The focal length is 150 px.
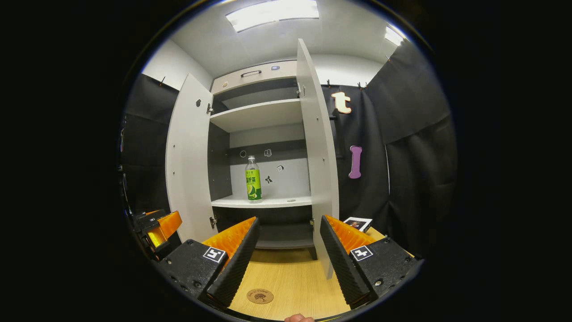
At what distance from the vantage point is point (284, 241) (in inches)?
20.79

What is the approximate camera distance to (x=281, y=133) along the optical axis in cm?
83.2

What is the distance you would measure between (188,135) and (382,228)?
1667 millimetres

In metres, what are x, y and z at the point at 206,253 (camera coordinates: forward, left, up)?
(0.062, 0.053, -0.066)

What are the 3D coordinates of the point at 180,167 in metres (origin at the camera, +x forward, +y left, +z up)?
(0.417, 0.401, -0.014)

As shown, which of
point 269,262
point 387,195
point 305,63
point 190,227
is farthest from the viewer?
point 387,195

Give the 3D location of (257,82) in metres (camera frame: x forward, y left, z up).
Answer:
(0.566, 0.146, 0.451)

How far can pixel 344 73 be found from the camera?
120.6 cm

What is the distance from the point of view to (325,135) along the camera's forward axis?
9.98 inches

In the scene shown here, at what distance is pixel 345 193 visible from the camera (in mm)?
1037

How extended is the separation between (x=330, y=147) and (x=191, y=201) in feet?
1.805

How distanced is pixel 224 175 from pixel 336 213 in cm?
70.6

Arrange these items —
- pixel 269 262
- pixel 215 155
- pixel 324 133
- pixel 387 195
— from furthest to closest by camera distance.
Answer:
pixel 387 195 > pixel 215 155 > pixel 269 262 > pixel 324 133

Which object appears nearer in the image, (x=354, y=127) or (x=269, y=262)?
(x=269, y=262)

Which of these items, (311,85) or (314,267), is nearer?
(311,85)

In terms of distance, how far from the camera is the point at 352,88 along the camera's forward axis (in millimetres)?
1127

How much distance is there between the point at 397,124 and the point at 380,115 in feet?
0.865

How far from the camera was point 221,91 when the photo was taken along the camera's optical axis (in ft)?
1.982

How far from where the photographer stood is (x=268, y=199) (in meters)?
0.634

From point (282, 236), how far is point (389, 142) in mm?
1160

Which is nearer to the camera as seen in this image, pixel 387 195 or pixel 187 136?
pixel 187 136

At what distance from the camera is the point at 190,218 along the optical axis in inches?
16.60

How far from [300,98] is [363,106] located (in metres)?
0.962
